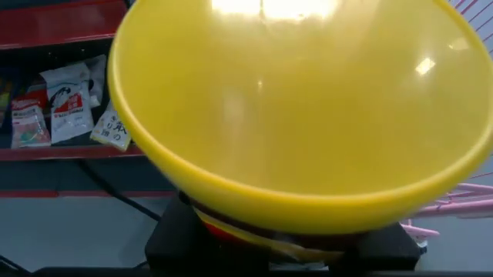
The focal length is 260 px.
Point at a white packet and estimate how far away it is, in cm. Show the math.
Location: (67, 79)
Edges: (50, 106), (89, 99)
Apparent span = √((89 - 50)² + (106 - 99)²) = 40 px
Real span ≈ 11.6 cm
Distance from the camera = focal length · real span / apparent span = 260 · 11.6 / 40 = 75.4 cm
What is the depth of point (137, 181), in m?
1.067
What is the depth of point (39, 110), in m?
0.725
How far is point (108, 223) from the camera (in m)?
1.118
